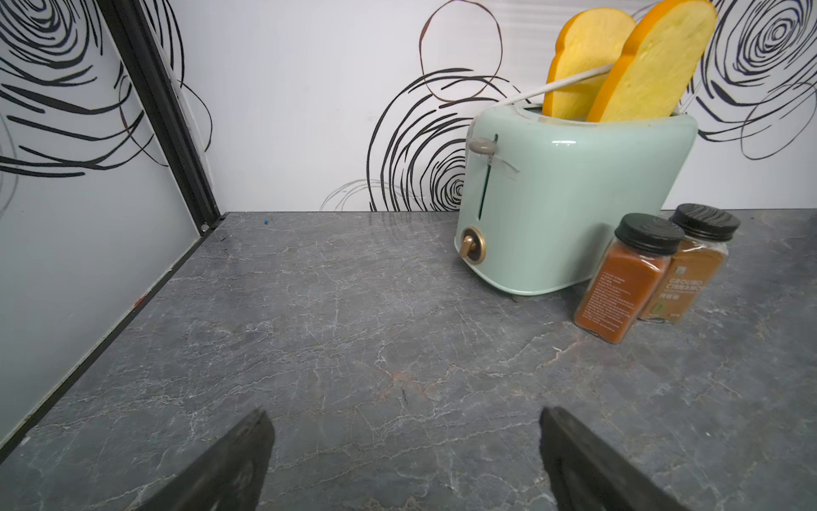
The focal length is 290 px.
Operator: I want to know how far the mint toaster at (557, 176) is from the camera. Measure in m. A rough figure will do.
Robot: Around 0.23 m.
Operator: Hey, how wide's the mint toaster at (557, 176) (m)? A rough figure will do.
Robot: Around 0.20 m.
